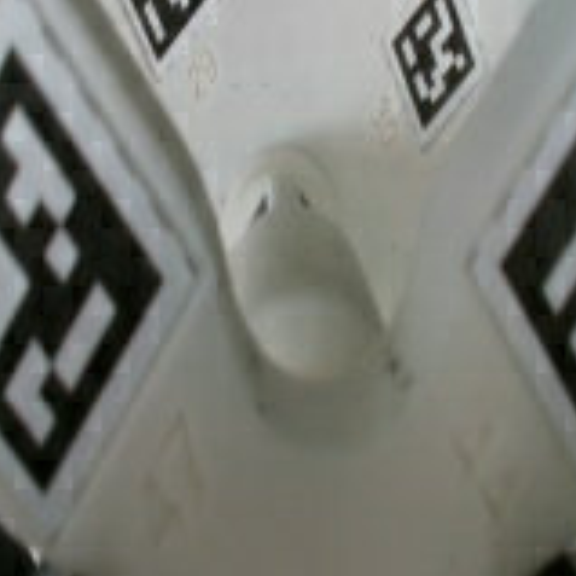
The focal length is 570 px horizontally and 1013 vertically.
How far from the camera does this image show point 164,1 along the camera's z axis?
0.594 ft

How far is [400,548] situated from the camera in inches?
2.79

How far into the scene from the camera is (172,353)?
62 mm

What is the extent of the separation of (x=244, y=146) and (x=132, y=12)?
0.04m

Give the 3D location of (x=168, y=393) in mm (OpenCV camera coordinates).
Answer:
(-13, 7, 63)

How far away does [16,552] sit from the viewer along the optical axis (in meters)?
0.21

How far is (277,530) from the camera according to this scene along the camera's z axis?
0.07m

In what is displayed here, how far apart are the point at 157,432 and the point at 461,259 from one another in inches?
1.38

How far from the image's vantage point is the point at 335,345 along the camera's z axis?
0.11 metres

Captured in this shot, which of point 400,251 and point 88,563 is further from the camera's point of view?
point 400,251

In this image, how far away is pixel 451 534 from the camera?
0.07 meters

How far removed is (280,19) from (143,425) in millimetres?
134

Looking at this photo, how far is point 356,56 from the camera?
0.615 ft

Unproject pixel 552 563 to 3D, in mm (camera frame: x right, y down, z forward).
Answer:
(34, 20, 74)

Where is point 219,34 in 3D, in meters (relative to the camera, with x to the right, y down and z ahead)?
(-0.022, -0.046, 0.184)

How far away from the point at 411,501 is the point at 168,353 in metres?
0.03

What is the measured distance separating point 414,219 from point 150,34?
95mm

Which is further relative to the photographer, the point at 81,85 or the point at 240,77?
the point at 240,77

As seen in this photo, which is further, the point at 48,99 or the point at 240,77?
the point at 240,77

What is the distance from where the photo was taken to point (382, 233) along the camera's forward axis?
19.9 centimetres
